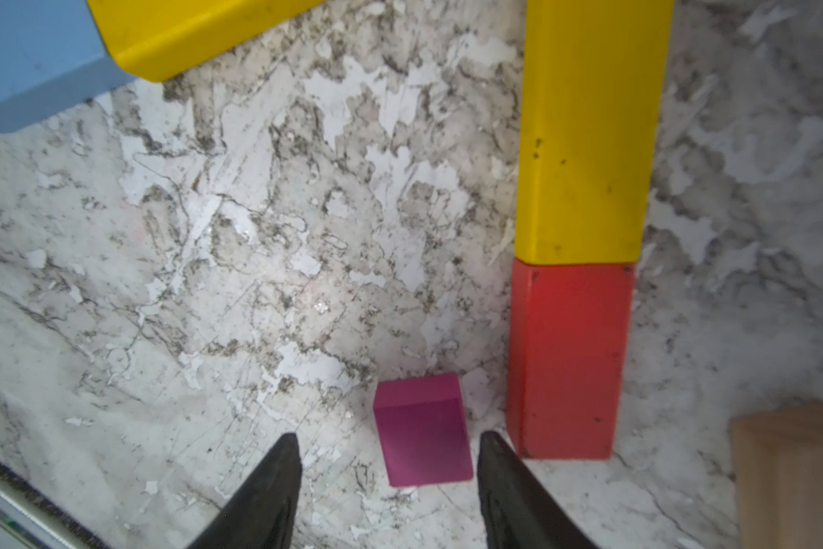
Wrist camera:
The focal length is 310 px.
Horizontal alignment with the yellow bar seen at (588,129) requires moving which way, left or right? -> Right!
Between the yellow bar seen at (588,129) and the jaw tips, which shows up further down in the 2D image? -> In the 2D image, the jaw tips appear further down.
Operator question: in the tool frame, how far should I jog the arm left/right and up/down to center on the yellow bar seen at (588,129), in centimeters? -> Move 5 cm right and 8 cm up.
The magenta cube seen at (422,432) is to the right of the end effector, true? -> Yep.
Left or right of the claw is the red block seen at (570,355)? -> Right, I think.
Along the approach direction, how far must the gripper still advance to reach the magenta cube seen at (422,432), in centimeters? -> Looks like 1 cm.
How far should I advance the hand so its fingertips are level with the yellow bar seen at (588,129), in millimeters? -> Still 24 mm.
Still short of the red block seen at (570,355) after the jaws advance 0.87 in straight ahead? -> Nope.
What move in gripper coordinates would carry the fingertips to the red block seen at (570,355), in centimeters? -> You'd move 6 cm right, 3 cm up and 1 cm forward.
